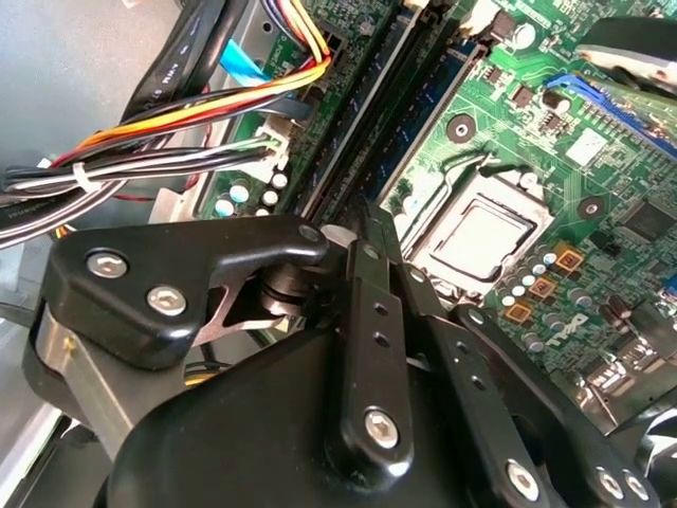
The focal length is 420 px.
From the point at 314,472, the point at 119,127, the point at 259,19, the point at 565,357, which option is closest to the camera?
the point at 314,472

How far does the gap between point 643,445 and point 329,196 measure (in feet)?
0.597

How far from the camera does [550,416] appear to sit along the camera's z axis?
93mm

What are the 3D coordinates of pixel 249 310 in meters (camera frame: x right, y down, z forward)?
(-0.024, 0.016, 0.112)

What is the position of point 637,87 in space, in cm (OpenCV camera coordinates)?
(9.5, -5.1, 13.1)

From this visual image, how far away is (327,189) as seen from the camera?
0.564 ft

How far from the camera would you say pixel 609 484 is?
0.078 m

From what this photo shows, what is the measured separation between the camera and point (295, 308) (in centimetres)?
11.6

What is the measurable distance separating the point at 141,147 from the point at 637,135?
189 mm

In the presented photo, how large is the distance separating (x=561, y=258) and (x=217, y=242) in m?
0.166

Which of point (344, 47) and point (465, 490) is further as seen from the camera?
point (344, 47)

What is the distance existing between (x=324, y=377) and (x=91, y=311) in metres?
0.042

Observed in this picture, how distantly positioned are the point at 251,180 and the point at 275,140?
0.032m

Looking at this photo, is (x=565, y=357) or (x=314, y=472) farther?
(x=565, y=357)

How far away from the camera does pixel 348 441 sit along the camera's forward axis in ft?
0.202

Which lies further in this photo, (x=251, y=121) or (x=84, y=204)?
(x=251, y=121)

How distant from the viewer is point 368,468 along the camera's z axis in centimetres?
6.1

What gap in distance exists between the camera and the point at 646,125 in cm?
15.1

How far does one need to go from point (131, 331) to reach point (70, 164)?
79mm

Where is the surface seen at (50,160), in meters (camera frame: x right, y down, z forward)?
(-0.130, -0.041, 0.187)

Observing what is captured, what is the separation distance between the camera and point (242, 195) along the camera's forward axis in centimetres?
17.6

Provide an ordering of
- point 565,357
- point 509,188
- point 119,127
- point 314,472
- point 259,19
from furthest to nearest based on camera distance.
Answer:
point 565,357, point 509,188, point 259,19, point 119,127, point 314,472

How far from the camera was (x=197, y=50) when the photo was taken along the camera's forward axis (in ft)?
0.351
